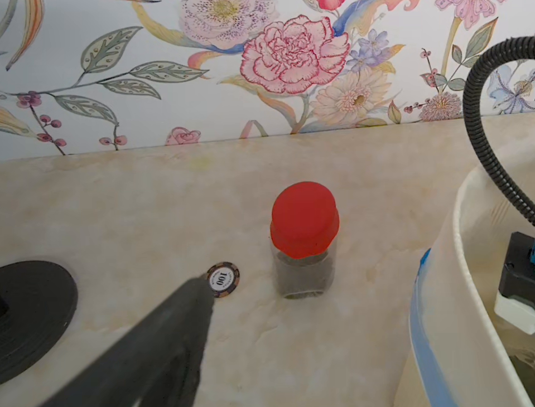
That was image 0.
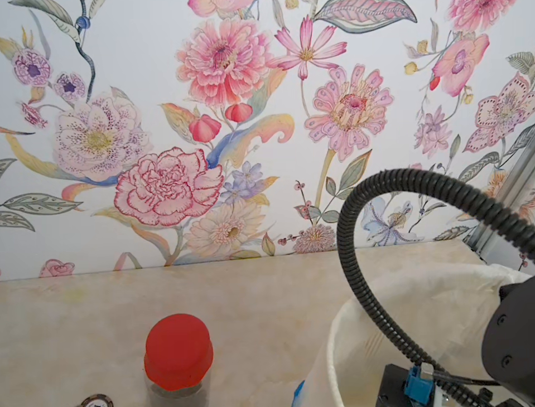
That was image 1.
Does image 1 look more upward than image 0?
yes
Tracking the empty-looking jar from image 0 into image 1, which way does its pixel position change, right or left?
left
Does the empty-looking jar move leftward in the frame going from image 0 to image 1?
yes
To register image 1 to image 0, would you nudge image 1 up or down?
up
